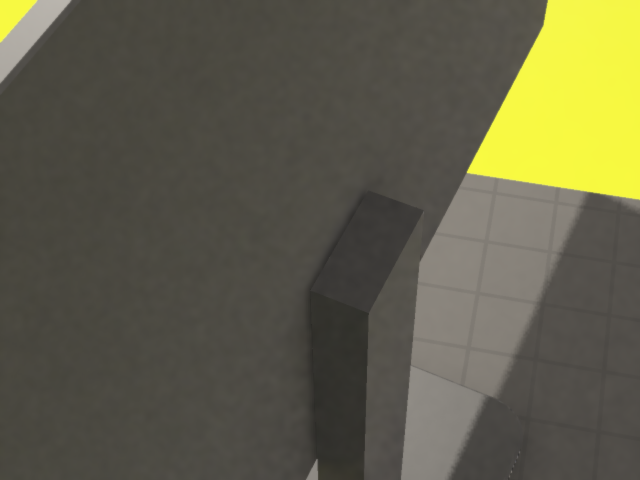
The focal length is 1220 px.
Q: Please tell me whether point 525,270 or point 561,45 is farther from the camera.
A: point 561,45
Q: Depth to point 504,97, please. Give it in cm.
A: 73.7 cm
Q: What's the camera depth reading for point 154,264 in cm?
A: 32.8 cm
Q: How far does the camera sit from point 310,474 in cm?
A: 72.4 cm
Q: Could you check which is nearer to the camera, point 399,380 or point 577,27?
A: point 399,380
